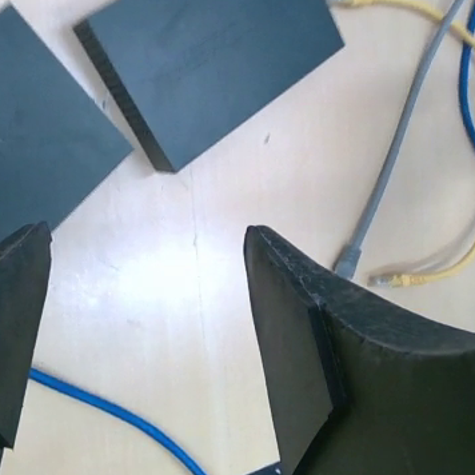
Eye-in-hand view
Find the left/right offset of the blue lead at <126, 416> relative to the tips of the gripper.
1.9 centimeters left.
